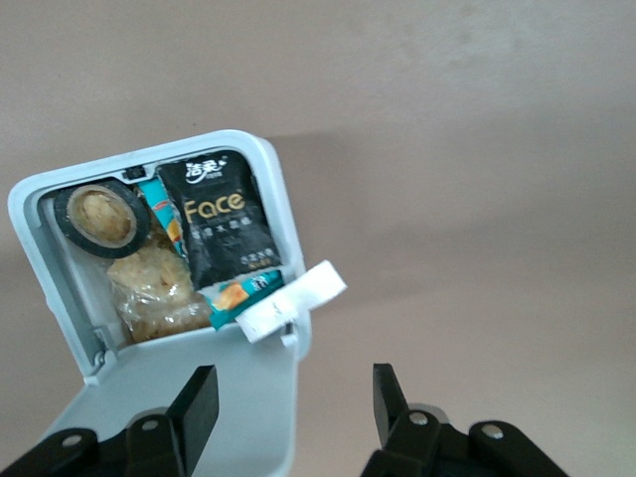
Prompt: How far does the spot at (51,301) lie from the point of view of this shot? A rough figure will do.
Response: 22 centimetres.

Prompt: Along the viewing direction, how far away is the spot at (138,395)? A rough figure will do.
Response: 22 centimetres.

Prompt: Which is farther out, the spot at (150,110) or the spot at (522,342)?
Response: The spot at (522,342).

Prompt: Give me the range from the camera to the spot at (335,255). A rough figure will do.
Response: 35 centimetres.

